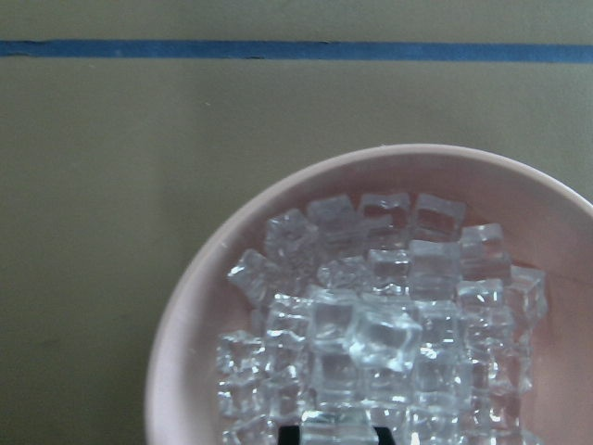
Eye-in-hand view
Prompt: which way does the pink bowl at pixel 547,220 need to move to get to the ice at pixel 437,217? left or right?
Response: left

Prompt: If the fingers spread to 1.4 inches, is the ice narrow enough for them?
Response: Yes

